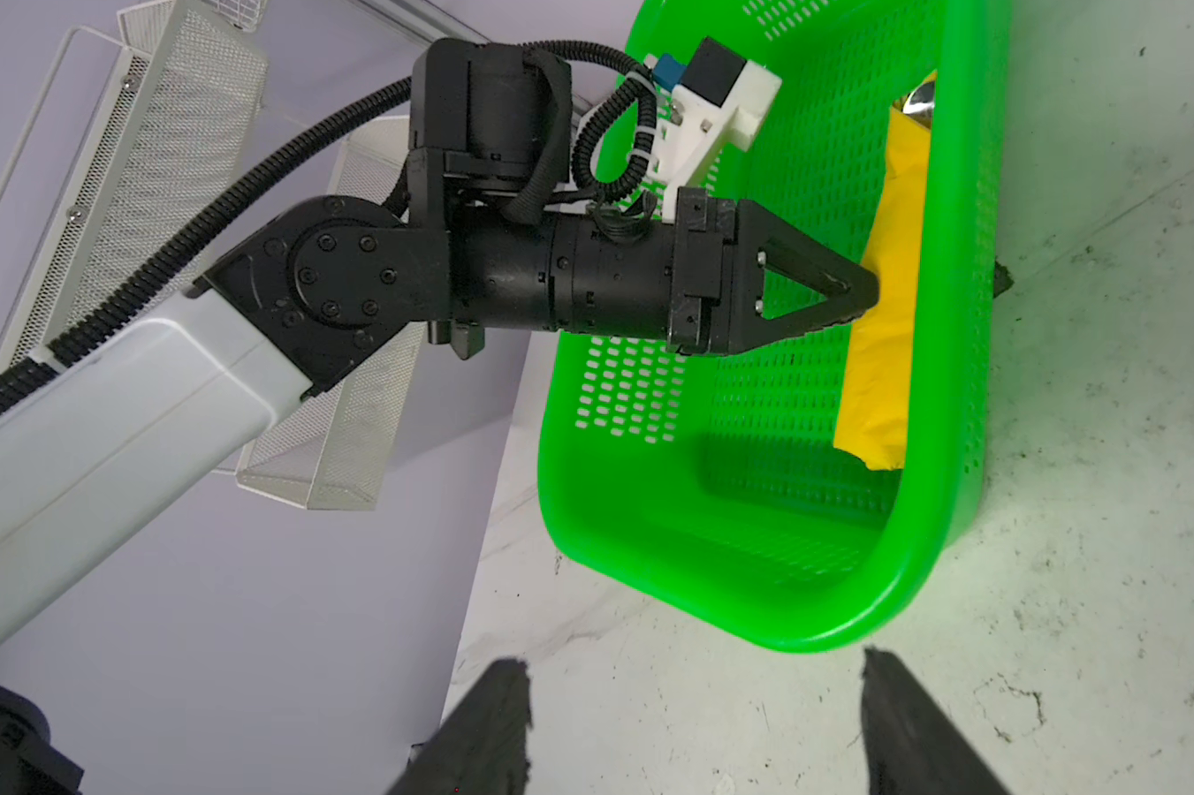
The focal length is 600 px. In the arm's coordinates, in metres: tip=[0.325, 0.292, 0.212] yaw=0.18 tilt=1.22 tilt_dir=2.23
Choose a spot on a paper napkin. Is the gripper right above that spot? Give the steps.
Paper napkin: pixel (884, 327)
Spot straight below the gripper: (1128, 690)
Offset right in the picture ≈ -0.046 m
Offset up in the picture ≈ 0.143 m
Picture right, in the arm's axes = (cos(yaw), sin(yaw)) = (cos(0.18), sin(0.18)) = (0.984, 0.179)
Picture up, in the arm's axes = (-sin(yaw), cos(yaw)) = (-0.179, 0.984)
Move = offset right * picture right + offset up * picture up = -0.046 * (0.984, 0.179) + 0.143 * (-0.179, 0.984) = (-0.071, 0.132) m
Target = tip + move = (0.325, 0.292) + (-0.071, 0.132) = (0.254, 0.424) m
Length of the move = sqrt((-0.071)^2 + 0.132^2) = 0.150 m
Lined up (within 0.02 m)? 0.150 >= 0.02, so no
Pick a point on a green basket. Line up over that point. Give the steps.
Green basket: pixel (764, 611)
Spot straight below the gripper: (1128, 690)
Offset right in the picture ≈ -0.081 m
Offset up in the picture ≈ 0.025 m
Picture right, in the arm's axes = (cos(yaw), sin(yaw)) = (cos(0.18), sin(0.18)) = (0.984, 0.179)
Picture up, in the arm's axes = (-sin(yaw), cos(yaw)) = (-0.179, 0.984)
Move = offset right * picture right + offset up * picture up = -0.081 * (0.984, 0.179) + 0.025 * (-0.179, 0.984) = (-0.084, 0.010) m
Target = tip + move = (0.325, 0.292) + (-0.084, 0.010) = (0.241, 0.302) m
Length of the move = sqrt((-0.084)^2 + 0.010^2) = 0.085 m
Lined up already (within 0.02 m)? 0.085 >= 0.02, so no
